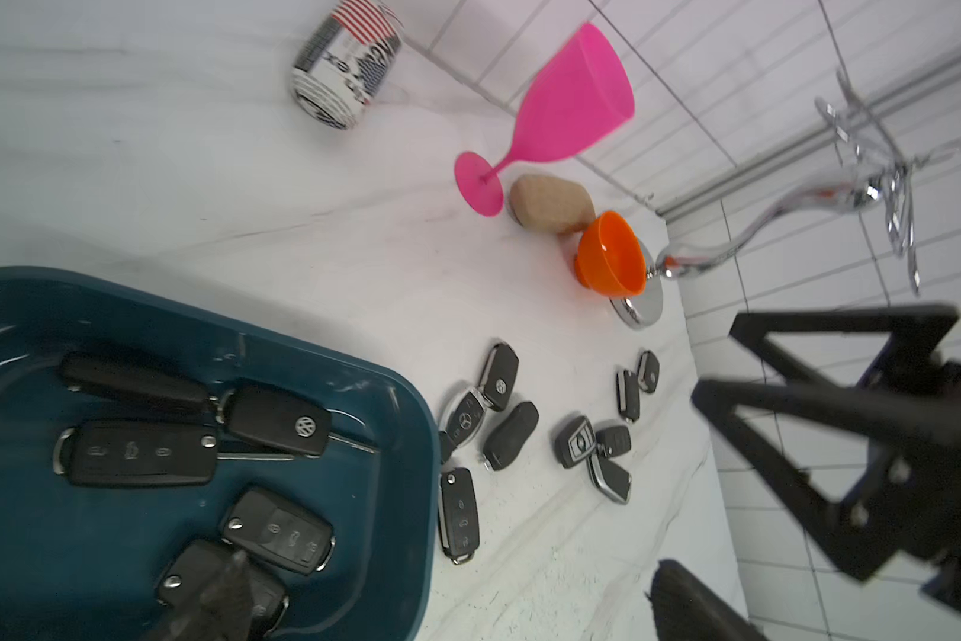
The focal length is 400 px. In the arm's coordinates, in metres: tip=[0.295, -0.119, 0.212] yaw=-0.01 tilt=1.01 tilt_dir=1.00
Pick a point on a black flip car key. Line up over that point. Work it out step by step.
Black flip car key: pixel (275, 529)
Going straight down, the gripper lands at: (240, 534)
Gap right in the image ≈ 0.018 m
Gap up in the image ≈ 0.001 m
Image right, in the arm's axes = (cos(yaw), sin(yaw)) = (cos(-0.01), sin(-0.01)) = (1.000, -0.010)
Image up, in the arm's axes = (-sin(yaw), cos(yaw)) = (0.010, 1.000)
Move = gap right × image right + gap up × image up = 0.018 × (1.000, -0.010) + 0.001 × (0.010, 1.000) = (0.018, 0.001) m
Goal = tip + move = (0.295, -0.119) + (0.018, 0.001) = (0.313, -0.118) m
Distance to move = √(0.018² + 0.001²) = 0.018 m
Lined up already (within 0.02 m)? 0.018 < 0.02, so yes
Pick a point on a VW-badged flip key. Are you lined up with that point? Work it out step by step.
VW-badged flip key: pixel (500, 374)
Going straight down, the gripper lands at: (240, 534)
Gap right in the image ≈ 0.223 m
Gap up in the image ≈ 0.127 m
Image right, in the arm's axes = (cos(yaw), sin(yaw)) = (cos(-0.01), sin(-0.01)) = (1.000, -0.010)
Image up, in the arm's axes = (-sin(yaw), cos(yaw)) = (0.010, 1.000)
Move = gap right × image right + gap up × image up = 0.223 × (1.000, -0.010) + 0.127 × (0.010, 1.000) = (0.224, 0.125) m
Goal = tip + move = (0.295, -0.119) + (0.224, 0.125) = (0.519, 0.006) m
Distance to move = √(0.224² + 0.125²) = 0.257 m
Lined up (within 0.02 m)? 0.257 ≥ 0.02, so no
